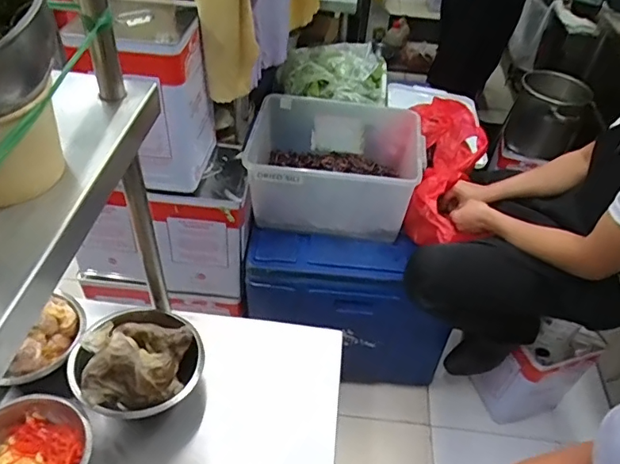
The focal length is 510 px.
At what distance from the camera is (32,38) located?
35.2 centimetres

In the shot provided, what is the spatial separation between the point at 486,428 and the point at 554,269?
767mm

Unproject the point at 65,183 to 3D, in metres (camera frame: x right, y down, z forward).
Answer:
(-0.209, -0.042, 0.438)

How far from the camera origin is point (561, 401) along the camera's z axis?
1.671m

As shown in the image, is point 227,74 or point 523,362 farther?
point 523,362

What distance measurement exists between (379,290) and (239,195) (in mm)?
451

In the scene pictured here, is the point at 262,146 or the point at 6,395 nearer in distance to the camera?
the point at 6,395

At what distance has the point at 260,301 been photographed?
1.459 m

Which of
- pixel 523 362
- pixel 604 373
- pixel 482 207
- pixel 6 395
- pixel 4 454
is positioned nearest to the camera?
pixel 4 454

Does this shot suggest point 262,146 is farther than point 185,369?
Yes

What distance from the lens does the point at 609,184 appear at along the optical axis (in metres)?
1.094

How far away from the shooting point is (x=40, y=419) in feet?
2.167

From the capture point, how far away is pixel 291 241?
1.350 meters

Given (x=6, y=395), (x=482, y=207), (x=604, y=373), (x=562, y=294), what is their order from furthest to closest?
(x=604, y=373) > (x=482, y=207) > (x=562, y=294) > (x=6, y=395)

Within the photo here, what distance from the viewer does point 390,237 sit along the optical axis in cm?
142.0

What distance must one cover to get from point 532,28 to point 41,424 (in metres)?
2.157

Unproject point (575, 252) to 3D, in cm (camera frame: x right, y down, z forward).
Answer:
(56.1, 4.3, 108.3)

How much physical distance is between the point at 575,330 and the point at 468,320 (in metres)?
0.400

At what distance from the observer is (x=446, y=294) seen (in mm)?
1180

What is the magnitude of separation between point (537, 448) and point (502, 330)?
567 millimetres

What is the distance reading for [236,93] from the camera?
123.2cm

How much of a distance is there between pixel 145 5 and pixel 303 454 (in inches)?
38.21

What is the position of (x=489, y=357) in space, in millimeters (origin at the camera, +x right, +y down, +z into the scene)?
(530, 371, 1512)
